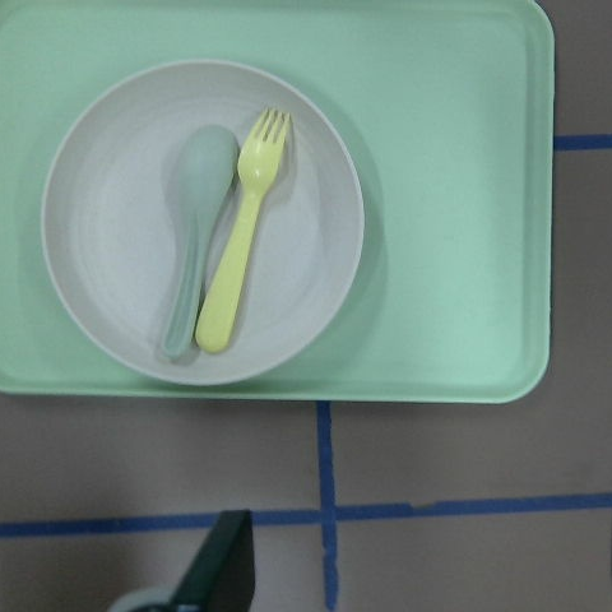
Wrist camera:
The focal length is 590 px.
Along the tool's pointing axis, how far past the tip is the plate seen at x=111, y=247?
about 23.2 centimetres

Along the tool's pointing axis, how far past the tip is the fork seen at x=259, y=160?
about 23.0 centimetres

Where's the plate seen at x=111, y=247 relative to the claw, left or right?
left

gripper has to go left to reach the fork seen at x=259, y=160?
yes

